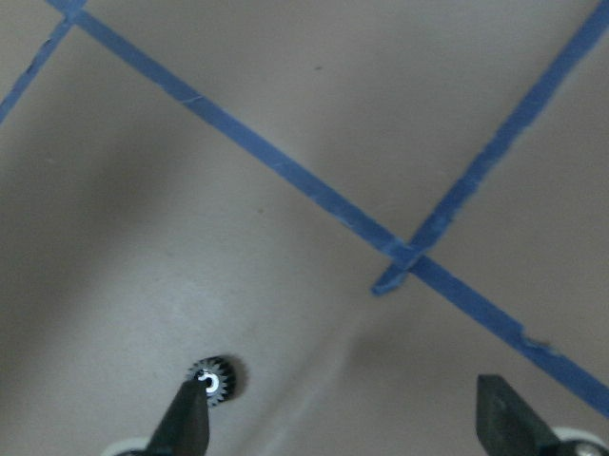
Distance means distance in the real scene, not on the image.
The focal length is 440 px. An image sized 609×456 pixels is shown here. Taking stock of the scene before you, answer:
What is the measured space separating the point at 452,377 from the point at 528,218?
75 millimetres

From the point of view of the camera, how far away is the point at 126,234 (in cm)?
23.3

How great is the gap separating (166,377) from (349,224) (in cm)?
11.7

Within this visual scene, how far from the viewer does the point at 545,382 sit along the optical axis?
178 millimetres

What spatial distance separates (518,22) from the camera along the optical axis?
19.7 cm

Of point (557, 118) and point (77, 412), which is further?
point (77, 412)

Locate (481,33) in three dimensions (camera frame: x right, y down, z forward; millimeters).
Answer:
(79, -88, 200)

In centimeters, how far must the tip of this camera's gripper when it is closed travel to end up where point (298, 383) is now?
4.6

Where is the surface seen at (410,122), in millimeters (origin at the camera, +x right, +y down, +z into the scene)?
(48, -49, 203)

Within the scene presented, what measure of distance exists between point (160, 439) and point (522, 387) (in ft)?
0.468

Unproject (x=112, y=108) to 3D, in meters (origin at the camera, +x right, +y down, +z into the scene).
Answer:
(-0.107, -0.066, 0.245)

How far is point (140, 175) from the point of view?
0.235 m

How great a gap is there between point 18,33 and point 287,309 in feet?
0.782

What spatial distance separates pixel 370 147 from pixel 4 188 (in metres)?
0.213

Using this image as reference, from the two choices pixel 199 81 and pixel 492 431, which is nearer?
pixel 492 431

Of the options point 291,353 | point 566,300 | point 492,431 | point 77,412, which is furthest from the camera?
point 77,412

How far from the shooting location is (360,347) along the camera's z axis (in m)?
0.197

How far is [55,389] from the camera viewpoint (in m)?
0.232

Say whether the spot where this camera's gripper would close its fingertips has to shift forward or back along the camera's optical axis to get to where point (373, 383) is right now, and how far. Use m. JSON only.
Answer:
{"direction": "forward", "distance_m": 0.034}

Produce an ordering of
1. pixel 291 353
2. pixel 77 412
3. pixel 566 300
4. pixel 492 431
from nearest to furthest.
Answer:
pixel 492 431
pixel 566 300
pixel 291 353
pixel 77 412

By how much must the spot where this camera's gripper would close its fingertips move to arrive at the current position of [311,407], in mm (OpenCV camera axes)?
(-9, 23, 39)

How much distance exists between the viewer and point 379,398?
19.2cm

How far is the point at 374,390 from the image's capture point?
0.193 meters

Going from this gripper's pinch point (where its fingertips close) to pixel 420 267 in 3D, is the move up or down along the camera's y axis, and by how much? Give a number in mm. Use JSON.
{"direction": "up", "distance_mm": 40}

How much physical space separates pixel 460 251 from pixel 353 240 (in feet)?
0.153

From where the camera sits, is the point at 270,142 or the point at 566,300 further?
the point at 270,142

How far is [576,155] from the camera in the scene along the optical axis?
185mm
